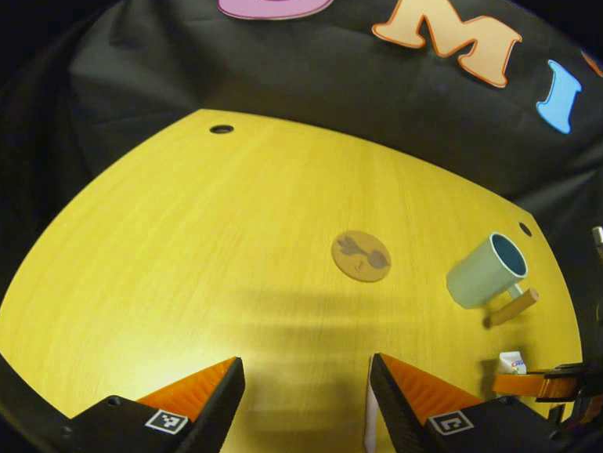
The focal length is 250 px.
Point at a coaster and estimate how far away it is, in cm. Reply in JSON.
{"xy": [361, 255], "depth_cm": 31.6}
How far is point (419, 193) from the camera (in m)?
0.46
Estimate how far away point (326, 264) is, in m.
0.30
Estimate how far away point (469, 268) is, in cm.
28.2
